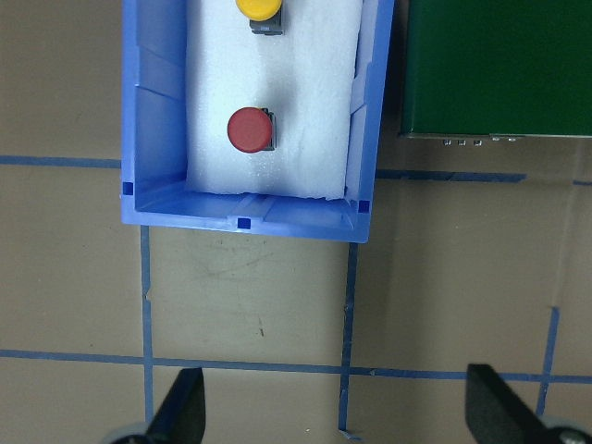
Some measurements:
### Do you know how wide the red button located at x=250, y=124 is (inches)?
~1.5 inches

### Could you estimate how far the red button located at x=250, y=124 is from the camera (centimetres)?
~35.6 centimetres

